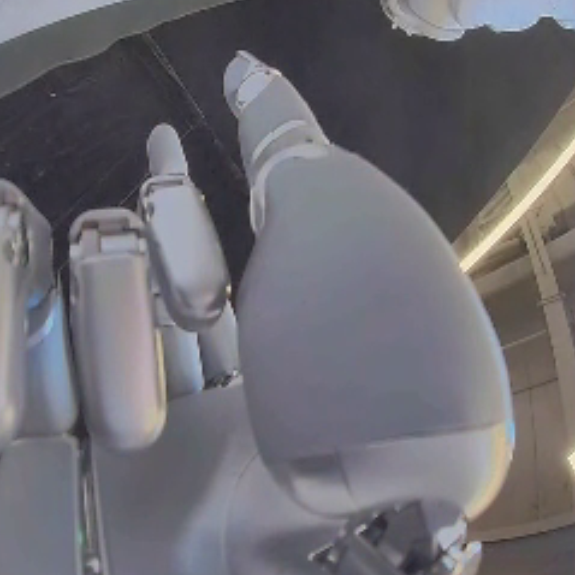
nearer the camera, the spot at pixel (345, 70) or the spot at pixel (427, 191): the spot at pixel (345, 70)
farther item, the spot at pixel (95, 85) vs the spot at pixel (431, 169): the spot at pixel (431, 169)
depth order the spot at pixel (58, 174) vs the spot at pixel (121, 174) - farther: the spot at pixel (121, 174)
